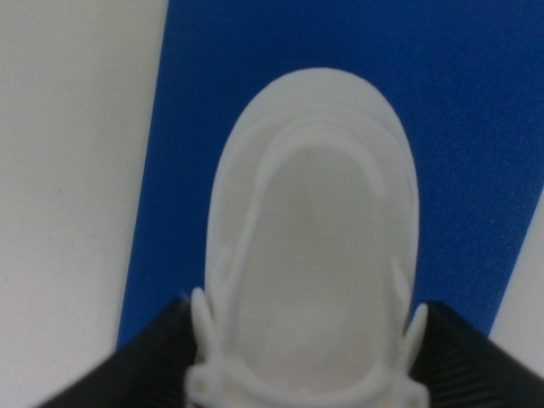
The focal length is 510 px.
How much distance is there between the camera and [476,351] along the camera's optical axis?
9.3cm

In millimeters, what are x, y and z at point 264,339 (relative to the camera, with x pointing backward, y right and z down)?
(-125, -2, 33)

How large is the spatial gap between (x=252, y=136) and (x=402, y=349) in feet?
0.214

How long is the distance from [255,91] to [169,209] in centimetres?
4.0

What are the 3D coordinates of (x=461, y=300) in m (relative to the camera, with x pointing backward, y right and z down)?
(-0.142, 0.052, 0.027)

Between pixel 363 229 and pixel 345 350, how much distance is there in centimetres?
3.1

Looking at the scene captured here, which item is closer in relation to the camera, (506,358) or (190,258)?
(506,358)

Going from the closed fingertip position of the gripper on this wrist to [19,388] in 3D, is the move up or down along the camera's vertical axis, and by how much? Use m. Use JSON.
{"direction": "down", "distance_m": 0.022}

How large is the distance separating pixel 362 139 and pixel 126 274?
0.248ft

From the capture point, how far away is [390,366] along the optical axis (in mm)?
123

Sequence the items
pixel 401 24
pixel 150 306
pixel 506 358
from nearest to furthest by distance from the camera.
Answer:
pixel 506 358 → pixel 401 24 → pixel 150 306

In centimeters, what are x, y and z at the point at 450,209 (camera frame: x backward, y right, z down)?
(-13.7, 4.7, 0.1)

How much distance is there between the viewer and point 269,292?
131 mm

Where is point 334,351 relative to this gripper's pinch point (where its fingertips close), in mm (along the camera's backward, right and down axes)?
(-7, 9, 4)

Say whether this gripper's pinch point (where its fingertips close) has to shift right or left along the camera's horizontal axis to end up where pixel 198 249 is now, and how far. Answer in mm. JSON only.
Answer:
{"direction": "left", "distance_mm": 27}

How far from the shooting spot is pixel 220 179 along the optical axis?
5.42 inches

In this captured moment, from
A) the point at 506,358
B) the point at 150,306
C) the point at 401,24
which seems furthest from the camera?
the point at 150,306

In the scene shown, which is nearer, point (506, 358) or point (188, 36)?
point (506, 358)

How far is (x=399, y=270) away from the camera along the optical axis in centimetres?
14.1

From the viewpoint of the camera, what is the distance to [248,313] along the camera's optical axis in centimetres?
12.8

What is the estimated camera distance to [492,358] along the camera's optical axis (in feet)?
0.299

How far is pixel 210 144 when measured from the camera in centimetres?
13.8

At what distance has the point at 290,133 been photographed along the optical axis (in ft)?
0.428

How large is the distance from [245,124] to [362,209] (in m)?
0.038

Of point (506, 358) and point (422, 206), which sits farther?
point (422, 206)

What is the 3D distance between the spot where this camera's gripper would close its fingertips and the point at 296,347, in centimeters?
0.6

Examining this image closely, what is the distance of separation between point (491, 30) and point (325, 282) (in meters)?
0.074
